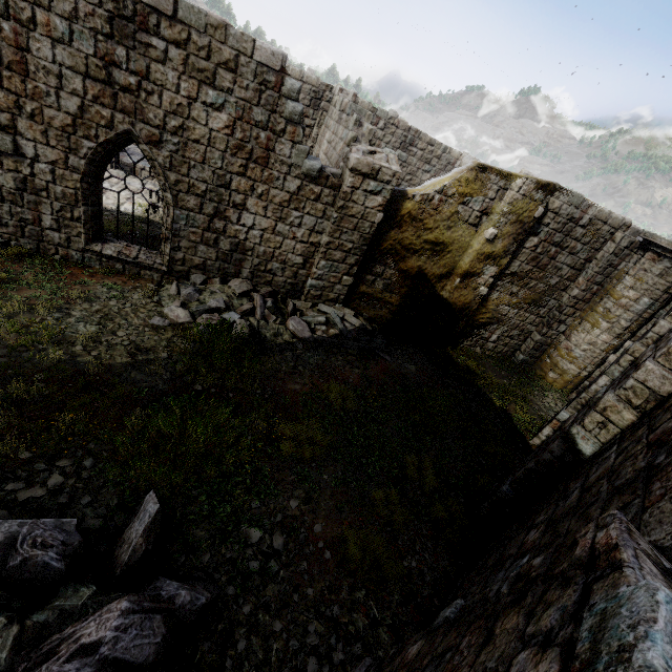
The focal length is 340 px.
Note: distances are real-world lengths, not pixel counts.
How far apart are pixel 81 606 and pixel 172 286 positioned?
751cm

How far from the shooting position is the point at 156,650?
11.1 feet

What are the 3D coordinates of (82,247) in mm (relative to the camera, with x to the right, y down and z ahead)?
(-6881, -2408, 9117)

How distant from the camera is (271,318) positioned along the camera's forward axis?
977cm

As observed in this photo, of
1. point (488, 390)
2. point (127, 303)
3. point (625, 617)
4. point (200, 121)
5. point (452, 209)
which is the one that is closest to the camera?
point (625, 617)

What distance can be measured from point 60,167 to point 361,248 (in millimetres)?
7717

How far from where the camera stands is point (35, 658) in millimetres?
2873

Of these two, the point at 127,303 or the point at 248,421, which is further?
the point at 127,303

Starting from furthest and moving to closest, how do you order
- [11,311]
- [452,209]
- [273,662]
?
[452,209]
[11,311]
[273,662]

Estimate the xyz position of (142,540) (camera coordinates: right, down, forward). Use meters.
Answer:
(-2.39, 2.51, 4.14)

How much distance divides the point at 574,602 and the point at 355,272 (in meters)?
9.68

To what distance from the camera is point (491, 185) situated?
977 cm

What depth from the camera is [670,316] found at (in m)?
7.29

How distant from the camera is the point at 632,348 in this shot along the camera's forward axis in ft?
25.4

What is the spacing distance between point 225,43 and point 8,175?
5914 mm

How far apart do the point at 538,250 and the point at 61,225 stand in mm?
14233

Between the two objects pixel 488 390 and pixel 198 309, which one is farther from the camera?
pixel 488 390

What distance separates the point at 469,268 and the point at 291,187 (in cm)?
620

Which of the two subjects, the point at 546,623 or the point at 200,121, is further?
the point at 200,121

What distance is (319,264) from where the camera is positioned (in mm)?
10172

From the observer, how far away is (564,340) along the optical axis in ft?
43.7

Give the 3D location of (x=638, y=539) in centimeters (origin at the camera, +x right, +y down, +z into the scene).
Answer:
(147, 99, 163)

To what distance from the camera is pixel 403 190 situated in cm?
953
